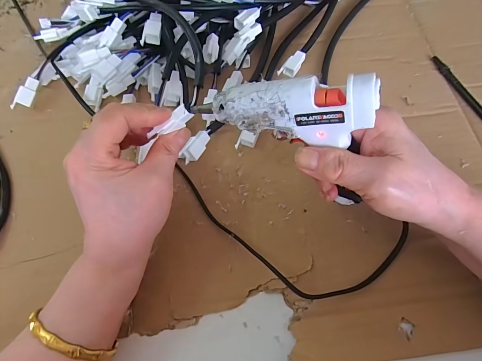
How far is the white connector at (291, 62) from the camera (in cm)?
34.5
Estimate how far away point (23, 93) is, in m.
0.32
